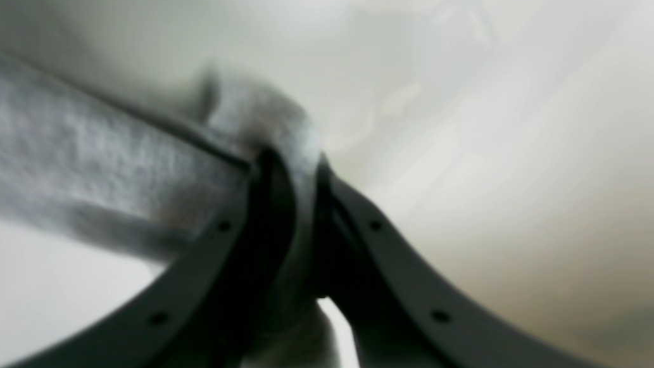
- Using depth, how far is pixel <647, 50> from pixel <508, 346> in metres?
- Around 0.429 m, point to point.
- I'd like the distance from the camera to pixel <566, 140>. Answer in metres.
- It's about 0.374 m away.
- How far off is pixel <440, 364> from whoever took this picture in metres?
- Around 0.051 m.
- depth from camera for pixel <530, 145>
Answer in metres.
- 0.370 m.
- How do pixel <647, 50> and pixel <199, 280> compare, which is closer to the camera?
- It looks like pixel <199, 280> is nearer.
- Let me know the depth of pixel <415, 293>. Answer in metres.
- About 0.064 m from the camera.
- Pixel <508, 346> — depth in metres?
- About 0.054 m.
